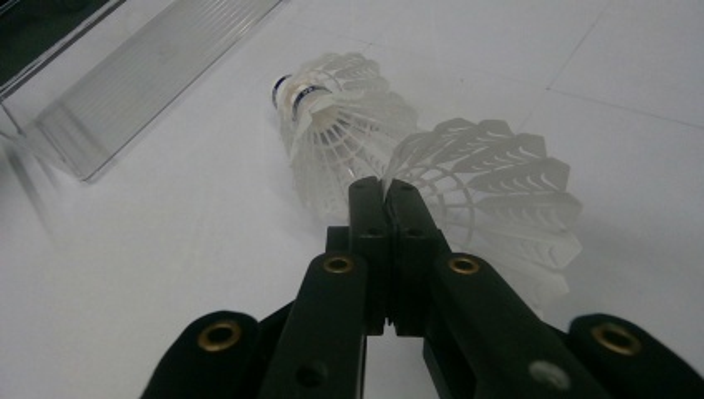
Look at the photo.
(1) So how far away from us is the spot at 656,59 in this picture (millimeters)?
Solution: 174 mm.
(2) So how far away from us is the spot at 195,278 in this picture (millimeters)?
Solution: 193 mm.
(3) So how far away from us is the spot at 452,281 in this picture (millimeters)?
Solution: 68 mm.
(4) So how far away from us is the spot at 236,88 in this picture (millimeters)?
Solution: 272 mm.
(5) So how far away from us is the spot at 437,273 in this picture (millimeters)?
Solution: 71 mm.
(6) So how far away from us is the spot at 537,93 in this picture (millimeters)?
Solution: 185 mm.
